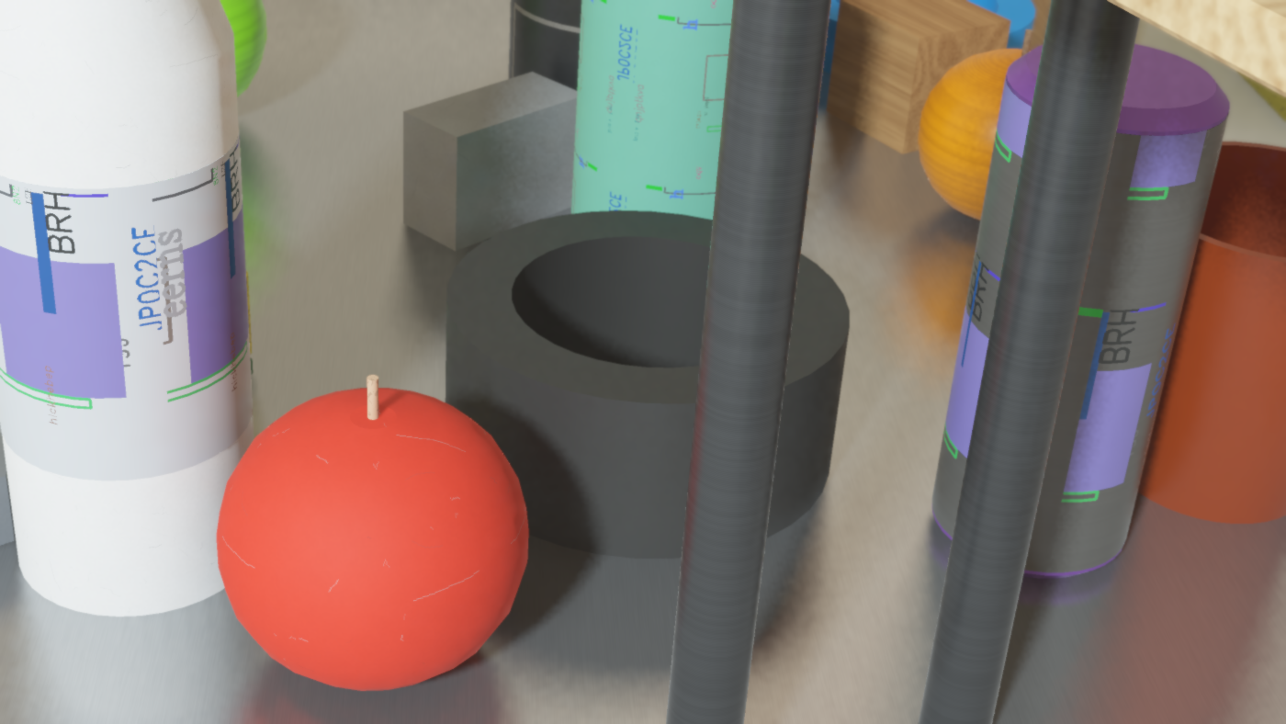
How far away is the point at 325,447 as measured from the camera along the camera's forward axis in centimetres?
40.2

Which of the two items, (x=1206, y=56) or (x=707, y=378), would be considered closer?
(x=707, y=378)

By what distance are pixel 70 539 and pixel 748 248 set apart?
201 millimetres

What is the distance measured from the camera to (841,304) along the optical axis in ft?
1.676

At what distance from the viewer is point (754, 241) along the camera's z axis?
326 millimetres

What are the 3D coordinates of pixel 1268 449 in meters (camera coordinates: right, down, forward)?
(0.170, 0.024, 0.498)

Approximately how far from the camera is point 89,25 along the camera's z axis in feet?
1.238

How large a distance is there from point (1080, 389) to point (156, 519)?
0.744 feet

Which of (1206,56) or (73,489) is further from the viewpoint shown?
(1206,56)

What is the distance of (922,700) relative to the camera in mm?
427

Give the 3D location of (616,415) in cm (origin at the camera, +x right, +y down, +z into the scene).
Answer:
(-0.7, 1.4, 46.1)

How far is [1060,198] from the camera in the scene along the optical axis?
353 mm

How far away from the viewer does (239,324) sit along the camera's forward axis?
1.429 ft

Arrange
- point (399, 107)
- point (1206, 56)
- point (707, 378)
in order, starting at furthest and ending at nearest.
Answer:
point (1206, 56)
point (399, 107)
point (707, 378)

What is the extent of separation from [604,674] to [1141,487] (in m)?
0.177

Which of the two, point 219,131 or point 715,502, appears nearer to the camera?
point 715,502

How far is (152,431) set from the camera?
0.425 metres

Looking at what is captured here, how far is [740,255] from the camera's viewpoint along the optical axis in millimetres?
328

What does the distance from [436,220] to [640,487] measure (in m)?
0.192

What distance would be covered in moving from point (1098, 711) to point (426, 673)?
0.530ft

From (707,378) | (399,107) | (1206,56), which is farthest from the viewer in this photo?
(1206,56)

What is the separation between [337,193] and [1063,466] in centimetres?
30.6

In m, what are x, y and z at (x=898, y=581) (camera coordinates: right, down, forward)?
(0.067, 0.058, 0.482)
